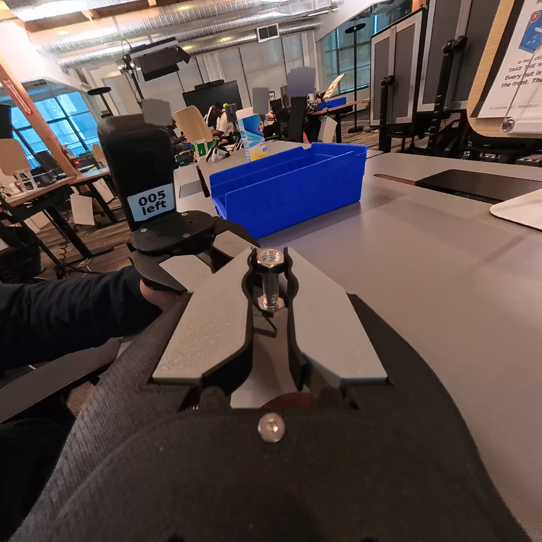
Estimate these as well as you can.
which is nearer, the point at (500, 133) or the point at (6, 23)

The point at (500, 133)

Quick one: the point at (74, 205) nearer the lens than the point at (377, 493)? True or false?

False

Determine whether the point at (431, 160) is located at a distance greater than 1000 mm from the camera. True or false?

False

Which of the point at (55, 374) and the point at (326, 287) is at the greater distance from the camera?

The point at (55, 374)

Any idea how far the point at (431, 160) is from the point at (55, 374)?

Approx. 963 mm

Estimate the true distance between the point at (377, 493) and the point at (6, 23).

Approx. 6563 mm

